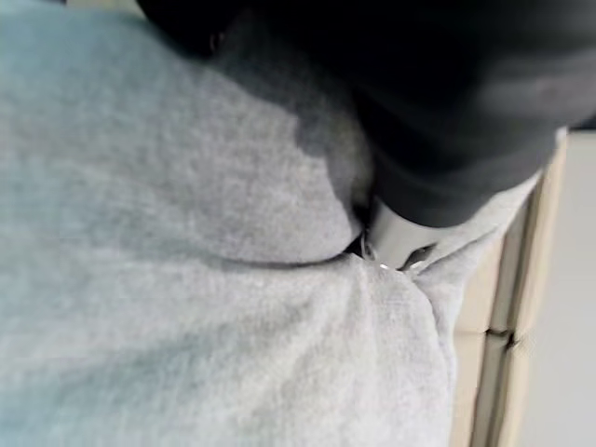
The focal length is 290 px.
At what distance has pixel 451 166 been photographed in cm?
5.8

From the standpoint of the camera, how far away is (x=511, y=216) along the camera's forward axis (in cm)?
8.3

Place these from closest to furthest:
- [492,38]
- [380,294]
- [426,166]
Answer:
1. [492,38]
2. [426,166]
3. [380,294]

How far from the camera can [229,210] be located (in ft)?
0.20

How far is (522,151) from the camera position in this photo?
0.06 meters

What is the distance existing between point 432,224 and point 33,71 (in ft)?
0.28

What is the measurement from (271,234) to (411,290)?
66mm

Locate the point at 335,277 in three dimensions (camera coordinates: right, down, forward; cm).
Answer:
(0.8, 1.0, 7.5)

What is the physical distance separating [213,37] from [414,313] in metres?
0.10

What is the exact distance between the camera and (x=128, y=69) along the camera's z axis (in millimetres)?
52

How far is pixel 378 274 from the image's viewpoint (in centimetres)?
9.8

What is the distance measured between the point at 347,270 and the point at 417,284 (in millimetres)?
46

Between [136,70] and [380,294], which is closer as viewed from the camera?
[136,70]

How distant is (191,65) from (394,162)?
0.04 m

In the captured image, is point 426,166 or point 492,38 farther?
point 426,166

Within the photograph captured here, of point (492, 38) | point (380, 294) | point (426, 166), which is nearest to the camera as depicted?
point (492, 38)

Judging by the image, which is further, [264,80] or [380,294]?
[380,294]

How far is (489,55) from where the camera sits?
1.63 inches

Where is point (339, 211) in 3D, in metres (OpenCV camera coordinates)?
(0.008, -0.007, 0.068)

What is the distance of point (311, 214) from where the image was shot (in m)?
0.07

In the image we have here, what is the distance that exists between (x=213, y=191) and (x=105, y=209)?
0.02 m

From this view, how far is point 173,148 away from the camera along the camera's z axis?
5.5 cm

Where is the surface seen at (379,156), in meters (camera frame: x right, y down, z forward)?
(0.017, -0.019, 0.065)
